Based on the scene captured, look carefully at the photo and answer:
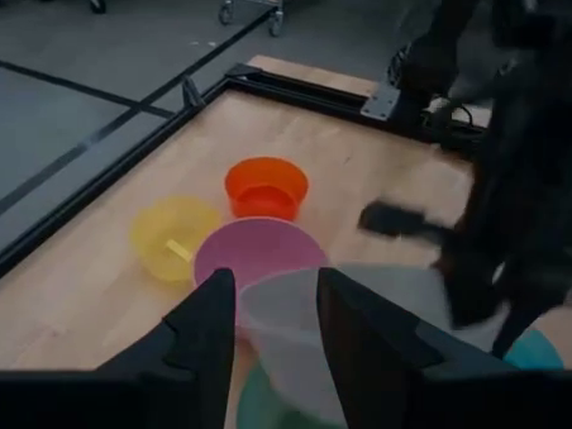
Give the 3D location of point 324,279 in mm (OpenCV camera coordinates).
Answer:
(9, 16, 102)

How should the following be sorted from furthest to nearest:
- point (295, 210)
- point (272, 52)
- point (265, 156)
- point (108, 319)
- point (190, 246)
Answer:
point (272, 52) > point (265, 156) > point (295, 210) > point (190, 246) > point (108, 319)

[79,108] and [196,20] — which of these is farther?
[196,20]

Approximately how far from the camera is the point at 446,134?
74.7cm

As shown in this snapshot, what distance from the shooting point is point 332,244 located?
55.7 centimetres

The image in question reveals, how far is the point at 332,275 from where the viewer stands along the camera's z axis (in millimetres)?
103

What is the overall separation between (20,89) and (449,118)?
2384 mm

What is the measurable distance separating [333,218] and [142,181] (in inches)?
11.62

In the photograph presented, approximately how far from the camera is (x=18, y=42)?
2.623 metres

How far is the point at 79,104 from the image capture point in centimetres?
212.8

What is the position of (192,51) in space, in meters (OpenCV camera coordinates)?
(-0.617, -1.076, 2.650)

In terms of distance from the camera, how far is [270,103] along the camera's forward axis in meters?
0.820

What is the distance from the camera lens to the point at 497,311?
0.836ft

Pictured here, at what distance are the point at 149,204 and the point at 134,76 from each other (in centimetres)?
209.2

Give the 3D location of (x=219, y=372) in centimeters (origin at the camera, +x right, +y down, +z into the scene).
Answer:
(-1.3, 3.0, 7.6)

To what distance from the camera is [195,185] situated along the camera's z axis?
622mm

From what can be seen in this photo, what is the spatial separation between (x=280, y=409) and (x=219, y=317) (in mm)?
347

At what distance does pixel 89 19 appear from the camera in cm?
294.8

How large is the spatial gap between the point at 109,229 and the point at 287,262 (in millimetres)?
254

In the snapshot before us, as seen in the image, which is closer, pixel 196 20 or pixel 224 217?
pixel 224 217

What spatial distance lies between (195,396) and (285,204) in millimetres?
547

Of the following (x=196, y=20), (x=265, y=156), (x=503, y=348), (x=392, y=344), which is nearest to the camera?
(x=392, y=344)

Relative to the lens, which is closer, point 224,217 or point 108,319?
point 108,319
